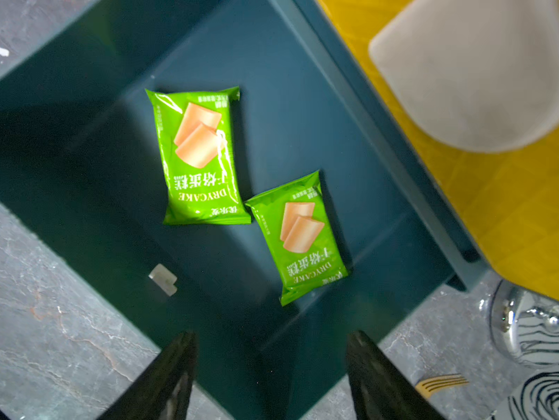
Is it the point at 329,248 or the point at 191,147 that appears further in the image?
the point at 329,248

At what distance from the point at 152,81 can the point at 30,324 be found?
0.759 feet

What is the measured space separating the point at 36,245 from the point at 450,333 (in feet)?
1.53

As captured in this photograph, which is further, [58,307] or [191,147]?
[58,307]

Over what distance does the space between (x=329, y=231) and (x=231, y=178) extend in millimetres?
98

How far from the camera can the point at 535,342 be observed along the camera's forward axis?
326 mm

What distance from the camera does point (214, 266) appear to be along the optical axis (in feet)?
0.73

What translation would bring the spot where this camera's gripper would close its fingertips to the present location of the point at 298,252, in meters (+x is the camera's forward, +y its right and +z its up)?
(0.117, 0.020, 0.015)

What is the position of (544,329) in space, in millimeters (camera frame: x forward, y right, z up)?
(324, 350, -147)

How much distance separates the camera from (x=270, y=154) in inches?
8.35

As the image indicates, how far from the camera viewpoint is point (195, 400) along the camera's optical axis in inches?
9.72

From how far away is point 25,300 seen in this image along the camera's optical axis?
0.20 meters

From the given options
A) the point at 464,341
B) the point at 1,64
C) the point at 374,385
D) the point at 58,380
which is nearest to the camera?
the point at 374,385

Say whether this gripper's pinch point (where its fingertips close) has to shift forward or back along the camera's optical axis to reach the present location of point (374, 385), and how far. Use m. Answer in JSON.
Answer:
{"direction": "back", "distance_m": 0.021}

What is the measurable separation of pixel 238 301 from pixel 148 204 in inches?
4.75

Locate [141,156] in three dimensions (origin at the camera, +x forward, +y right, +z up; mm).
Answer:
(196, -118, 43)

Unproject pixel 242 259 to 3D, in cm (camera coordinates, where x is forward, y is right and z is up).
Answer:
(22.6, -3.7, -4.5)

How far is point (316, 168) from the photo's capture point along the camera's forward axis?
222 millimetres

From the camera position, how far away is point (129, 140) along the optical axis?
0.632ft

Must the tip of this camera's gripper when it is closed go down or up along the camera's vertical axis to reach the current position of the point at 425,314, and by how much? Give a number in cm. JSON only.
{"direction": "down", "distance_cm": 7.2}

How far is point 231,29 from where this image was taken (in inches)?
7.54

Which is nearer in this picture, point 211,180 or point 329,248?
point 211,180

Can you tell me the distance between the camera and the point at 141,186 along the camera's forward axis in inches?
7.88

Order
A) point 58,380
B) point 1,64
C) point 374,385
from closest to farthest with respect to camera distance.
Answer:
point 374,385 → point 1,64 → point 58,380

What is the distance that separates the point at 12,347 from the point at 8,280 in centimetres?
5.9

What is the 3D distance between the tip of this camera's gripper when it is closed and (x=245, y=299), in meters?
0.15
